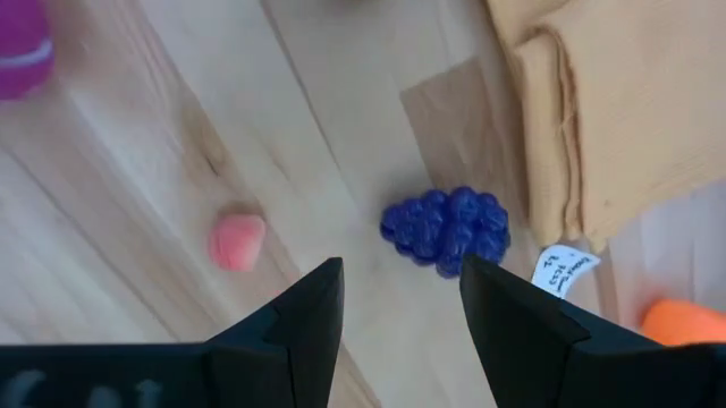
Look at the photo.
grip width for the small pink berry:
2.5 cm
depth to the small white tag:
24.8 cm
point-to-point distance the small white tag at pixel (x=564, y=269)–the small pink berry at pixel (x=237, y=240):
21.1 cm
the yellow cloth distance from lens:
19.3 cm
